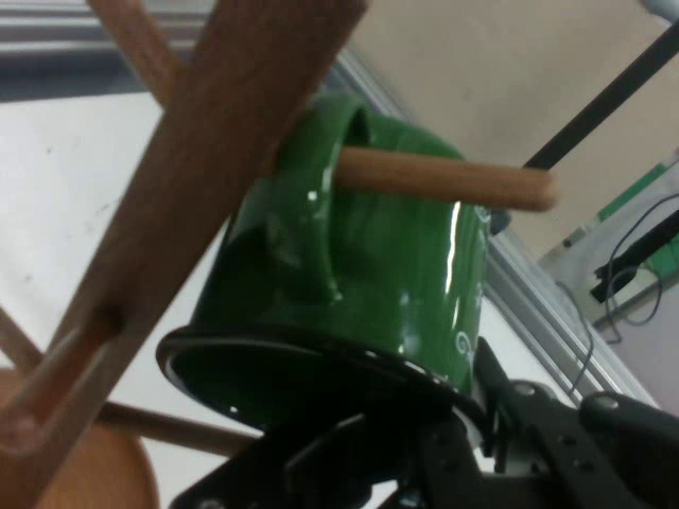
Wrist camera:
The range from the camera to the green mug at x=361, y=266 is six inches.
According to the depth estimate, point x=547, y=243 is thirty-four inches from the camera.
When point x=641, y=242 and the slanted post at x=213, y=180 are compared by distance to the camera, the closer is the slanted post at x=213, y=180.
